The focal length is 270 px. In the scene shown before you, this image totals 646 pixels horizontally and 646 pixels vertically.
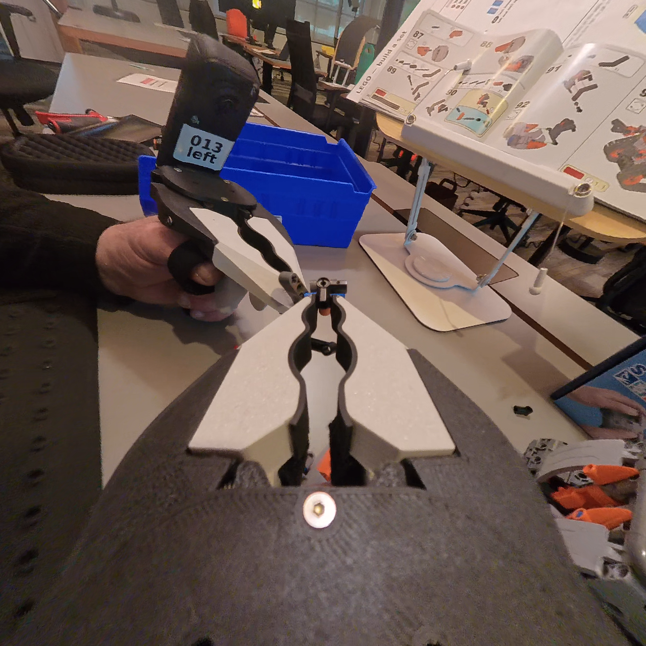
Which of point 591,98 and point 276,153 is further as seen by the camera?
point 276,153

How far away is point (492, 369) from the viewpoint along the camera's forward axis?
31.7cm

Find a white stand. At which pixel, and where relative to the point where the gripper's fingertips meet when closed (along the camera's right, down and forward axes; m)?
[437,290], offset (0.168, -0.034, 0.248)

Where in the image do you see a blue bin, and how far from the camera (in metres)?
[297, 195], 0.353 metres

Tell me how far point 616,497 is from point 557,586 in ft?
0.546

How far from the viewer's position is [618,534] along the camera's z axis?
0.124m

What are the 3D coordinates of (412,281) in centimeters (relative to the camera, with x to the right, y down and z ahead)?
(13.3, -6.3, 40.5)

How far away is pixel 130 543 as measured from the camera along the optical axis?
45mm

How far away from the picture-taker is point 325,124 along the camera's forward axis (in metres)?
2.391

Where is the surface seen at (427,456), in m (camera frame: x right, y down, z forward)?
(0.024, 0.031, 0.063)

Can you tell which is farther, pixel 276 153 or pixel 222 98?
pixel 276 153

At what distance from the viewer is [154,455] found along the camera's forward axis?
0.062m

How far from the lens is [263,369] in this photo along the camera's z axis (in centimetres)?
8.5

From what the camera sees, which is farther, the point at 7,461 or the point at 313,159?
the point at 313,159

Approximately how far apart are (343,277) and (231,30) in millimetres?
6236

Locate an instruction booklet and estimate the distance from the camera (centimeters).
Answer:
(507, 98), 28.2 centimeters

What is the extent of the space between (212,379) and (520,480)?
81 mm

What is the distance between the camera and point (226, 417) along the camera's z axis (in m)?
0.071

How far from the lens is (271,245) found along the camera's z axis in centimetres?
19.4

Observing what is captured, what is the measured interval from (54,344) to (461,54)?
52.0cm
